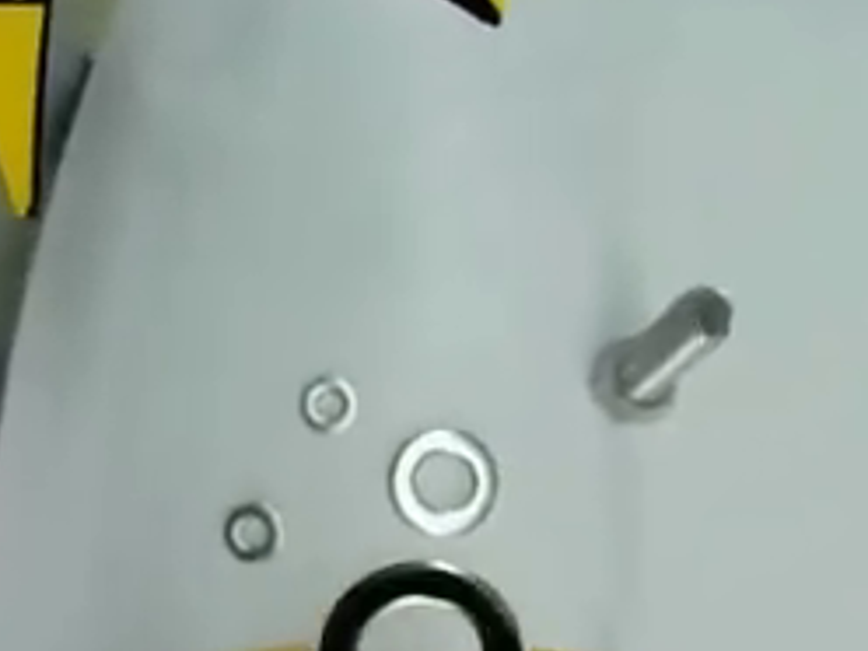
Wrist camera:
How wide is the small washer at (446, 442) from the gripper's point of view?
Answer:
I'd say 3.6 centimeters.
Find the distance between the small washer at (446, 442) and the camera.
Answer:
25.3 centimeters from the camera.
